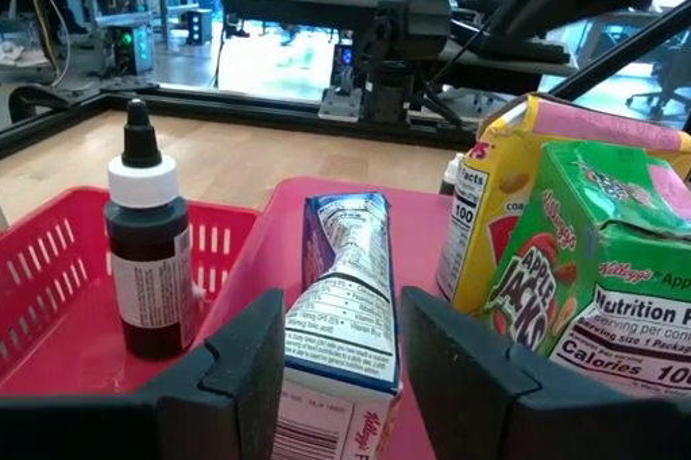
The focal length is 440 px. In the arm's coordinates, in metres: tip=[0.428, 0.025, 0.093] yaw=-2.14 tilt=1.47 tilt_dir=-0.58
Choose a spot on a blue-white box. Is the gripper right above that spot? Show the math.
Blue-white box: pixel (339, 309)
Where the gripper would land: (328, 377)
Error right in the picture ~ 0.004 m
Error up in the picture ~ 0.020 m
Picture right, in the arm's axes = (cos(yaw), sin(yaw)) = (cos(-2.14), sin(-2.14)) = (-0.539, -0.842)
Picture up, in the arm's axes = (-sin(yaw), cos(yaw)) = (0.842, -0.539)
Move = error right * picture right + error up * picture up = 0.004 * (-0.539, -0.842) + 0.020 * (0.842, -0.539) = (0.015, -0.014) m
Target = tip + move = (0.428, 0.025) + (0.015, -0.014) = (0.443, 0.011) m
Length of the move = sqrt(0.015**2 + (-0.014)**2) = 0.021 m
Lined up (within 0.02 m)? 0.021 >= 0.02, so no
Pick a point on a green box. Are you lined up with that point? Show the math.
Green box: pixel (628, 302)
Where the gripper would land: (328, 377)
Error right in the picture ~ 0.069 m
Error up in the picture ~ -0.004 m
Picture right, in the arm's axes = (cos(yaw), sin(yaw)) = (cos(-2.14), sin(-2.14)) = (-0.539, -0.842)
Picture up, in the arm's axes = (-sin(yaw), cos(yaw)) = (0.842, -0.539)
Move = error right * picture right + error up * picture up = 0.069 * (-0.539, -0.842) + (-0.004) * (0.842, -0.539) = (-0.041, -0.056) m
Target = tip + move = (0.428, 0.025) + (-0.041, -0.056) = (0.387, -0.031) m
Length of the move = sqrt((-0.041)**2 + (-0.056)**2) = 0.069 m
Lined up (within 0.02 m)? 0.069 >= 0.02, so no
